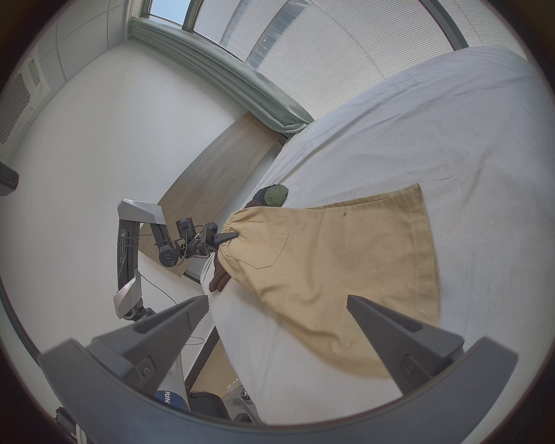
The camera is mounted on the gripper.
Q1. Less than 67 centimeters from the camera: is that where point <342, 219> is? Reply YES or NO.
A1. YES

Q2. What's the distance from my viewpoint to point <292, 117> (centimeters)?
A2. The z-distance from the camera to point <292, 117> is 112.8 centimeters.

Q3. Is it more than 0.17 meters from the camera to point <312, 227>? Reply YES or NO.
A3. YES

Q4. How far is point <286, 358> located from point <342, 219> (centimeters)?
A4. The 3D distance between point <286, 358> and point <342, 219> comes to 26.1 centimeters.

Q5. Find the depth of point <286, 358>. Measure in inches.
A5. The camera is separated from point <286, 358> by 7.5 inches.

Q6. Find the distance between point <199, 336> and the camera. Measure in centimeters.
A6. The camera is separated from point <199, 336> by 94.7 centimeters.

